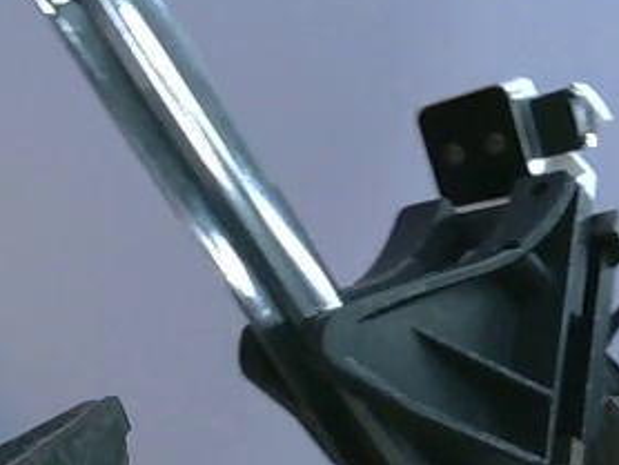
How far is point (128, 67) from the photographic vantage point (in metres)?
0.174

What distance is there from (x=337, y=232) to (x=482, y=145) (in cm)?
44.0

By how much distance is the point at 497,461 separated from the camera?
0.218 meters

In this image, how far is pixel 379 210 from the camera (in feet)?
2.464

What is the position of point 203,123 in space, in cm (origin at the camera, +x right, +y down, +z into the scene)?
(-2.1, -2.1, 17.9)

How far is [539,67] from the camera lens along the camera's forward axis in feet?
2.427

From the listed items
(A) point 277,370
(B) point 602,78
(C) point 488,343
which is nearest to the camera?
(A) point 277,370

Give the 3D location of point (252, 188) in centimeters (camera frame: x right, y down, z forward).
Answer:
(-1.1, -0.9, 18.4)

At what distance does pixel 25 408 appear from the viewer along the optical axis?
773mm

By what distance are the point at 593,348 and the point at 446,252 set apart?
58 millimetres

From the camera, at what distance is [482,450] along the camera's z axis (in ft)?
0.705

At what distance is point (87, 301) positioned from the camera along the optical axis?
2.518 feet

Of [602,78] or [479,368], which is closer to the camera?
[479,368]

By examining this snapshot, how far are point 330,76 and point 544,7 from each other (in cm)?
18.9

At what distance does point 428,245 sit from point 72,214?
543 mm

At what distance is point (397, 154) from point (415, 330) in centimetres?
54.8

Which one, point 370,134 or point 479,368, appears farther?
point 370,134

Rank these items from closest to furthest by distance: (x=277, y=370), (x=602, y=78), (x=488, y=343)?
(x=277, y=370)
(x=488, y=343)
(x=602, y=78)

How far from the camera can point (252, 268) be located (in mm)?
188

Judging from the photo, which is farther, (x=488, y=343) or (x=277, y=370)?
(x=488, y=343)

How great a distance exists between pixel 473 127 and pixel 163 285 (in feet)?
1.608

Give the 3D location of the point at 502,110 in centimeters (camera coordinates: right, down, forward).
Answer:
(6.9, -4.3, 30.9)

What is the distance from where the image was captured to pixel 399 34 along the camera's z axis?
29.31 inches
